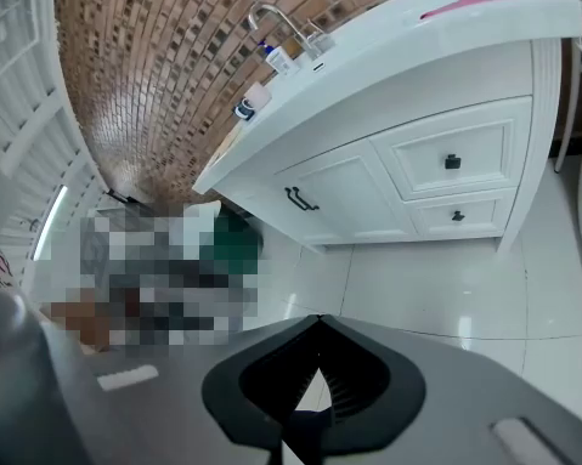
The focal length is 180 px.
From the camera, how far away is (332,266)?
1044 mm

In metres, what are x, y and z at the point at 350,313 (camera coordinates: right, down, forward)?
(0.288, 0.414, 0.845)

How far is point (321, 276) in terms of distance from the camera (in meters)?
1.08

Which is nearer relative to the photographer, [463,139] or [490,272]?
[463,139]

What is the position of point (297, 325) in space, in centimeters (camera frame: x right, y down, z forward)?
(0.2, 5.2, 9.6)

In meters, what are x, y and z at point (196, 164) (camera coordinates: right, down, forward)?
(-0.938, -0.647, 1.680)

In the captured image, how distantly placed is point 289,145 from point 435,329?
2.733 ft

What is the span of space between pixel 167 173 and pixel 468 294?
2.85m

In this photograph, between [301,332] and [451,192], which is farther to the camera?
[451,192]

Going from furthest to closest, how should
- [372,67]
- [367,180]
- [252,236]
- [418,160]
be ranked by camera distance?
[252,236]
[367,180]
[418,160]
[372,67]

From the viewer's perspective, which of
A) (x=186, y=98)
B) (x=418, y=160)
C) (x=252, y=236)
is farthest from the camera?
(x=252, y=236)

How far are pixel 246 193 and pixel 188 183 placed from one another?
5.765ft

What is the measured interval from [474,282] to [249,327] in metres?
1.52

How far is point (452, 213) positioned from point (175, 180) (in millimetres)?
2649

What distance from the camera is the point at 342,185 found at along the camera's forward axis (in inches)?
19.48

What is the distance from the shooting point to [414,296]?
2.110ft

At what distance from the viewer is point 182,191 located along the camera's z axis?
234.0 cm

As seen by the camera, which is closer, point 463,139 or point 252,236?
point 463,139

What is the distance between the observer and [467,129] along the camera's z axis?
0.21 metres

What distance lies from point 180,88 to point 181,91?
0.03 m

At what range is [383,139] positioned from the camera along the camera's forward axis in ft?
1.04

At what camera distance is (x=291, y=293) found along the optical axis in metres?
1.23

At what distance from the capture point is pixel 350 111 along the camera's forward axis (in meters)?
0.30
